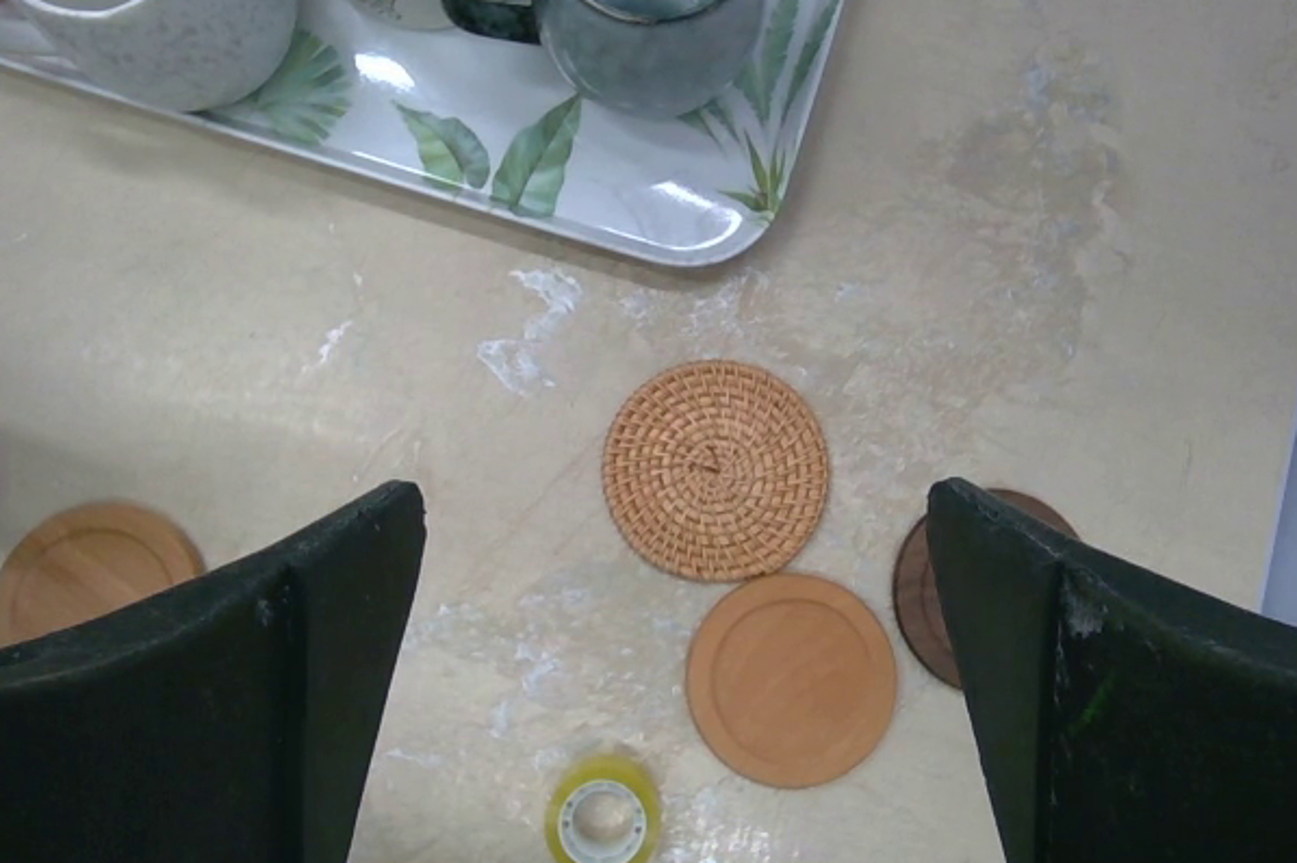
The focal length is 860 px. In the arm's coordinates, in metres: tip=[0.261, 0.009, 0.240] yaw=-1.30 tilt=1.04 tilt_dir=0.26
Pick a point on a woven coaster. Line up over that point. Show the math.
Woven coaster: at (716, 462)
Spot straight below the gripper: (667, 514)
Error right in the image ≈ 0.022 m
Error up in the image ≈ 0.022 m
Image right, in the arm's axes = (cos(yaw), sin(yaw)) = (cos(-1.30), sin(-1.30)) = (0.267, -0.964)
Image up, in the arm's axes = (-sin(yaw), cos(yaw)) = (0.964, 0.267)
Move = error right * image right + error up * image up = 0.022 * (0.267, -0.964) + 0.022 * (0.964, 0.267) = (0.027, -0.015) m
New position = tip + move = (0.261, 0.009) + (0.027, -0.015) = (0.288, -0.006) m
Distance to move = sqrt(0.027^2 + (-0.015)^2) = 0.031 m
Lined up before moving (within 0.02 m)? 0.031 >= 0.02, so no
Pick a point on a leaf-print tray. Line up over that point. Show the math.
Leaf-print tray: at (452, 116)
Spot straight below the gripper: (667, 514)
Error right in the image ≈ -0.098 m
Error up in the image ≈ 0.182 m
Image right, in the arm's axes = (cos(yaw), sin(yaw)) = (cos(-1.30), sin(-1.30)) = (0.267, -0.964)
Image up, in the arm's axes = (-sin(yaw), cos(yaw)) = (0.964, 0.267)
Move = error right * image right + error up * image up = -0.098 * (0.267, -0.964) + 0.182 * (0.964, 0.267) = (0.149, 0.143) m
New position = tip + move = (0.261, 0.009) + (0.149, 0.143) = (0.410, 0.152) m
Distance to move = sqrt(0.149^2 + 0.143^2) = 0.207 m
Lined up before moving (within 0.02 m)? 0.207 >= 0.02, so no
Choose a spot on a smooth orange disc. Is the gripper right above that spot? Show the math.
Smooth orange disc: at (792, 668)
Spot straight below the gripper: (667, 514)
Error right in the image ≈ 0.053 m
Error up in the image ≈ -0.067 m
Image right, in the arm's axes = (cos(yaw), sin(yaw)) = (cos(-1.30), sin(-1.30)) = (0.267, -0.964)
Image up, in the arm's axes = (-sin(yaw), cos(yaw)) = (0.964, 0.267)
Move = error right * image right + error up * image up = 0.053 * (0.267, -0.964) + (-0.067) * (0.964, 0.267) = (-0.050, -0.069) m
New position = tip + move = (0.261, 0.009) + (-0.050, -0.069) = (0.211, -0.060) m
Distance to move = sqrt((-0.050)^2 + (-0.069)^2) = 0.085 m
Lined up (within 0.02 m)? 0.085 >= 0.02, so no
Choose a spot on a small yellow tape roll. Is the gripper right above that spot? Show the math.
Small yellow tape roll: at (595, 859)
Spot straight below the gripper: (667, 514)
Error right in the image ≈ -0.030 m
Error up in the image ≈ -0.141 m
Image right, in the arm's axes = (cos(yaw), sin(yaw)) = (cos(-1.30), sin(-1.30)) = (0.267, -0.964)
Image up, in the arm's axes = (-sin(yaw), cos(yaw)) = (0.964, 0.267)
Move = error right * image right + error up * image up = -0.030 * (0.267, -0.964) + (-0.141) * (0.964, 0.267) = (-0.144, -0.009) m
New position = tip + move = (0.261, 0.009) + (-0.144, -0.009) = (0.117, 0.000) m
Distance to move = sqrt((-0.144)^2 + (-0.009)^2) = 0.144 m
Lined up (within 0.02 m)? 0.144 >= 0.02, so no
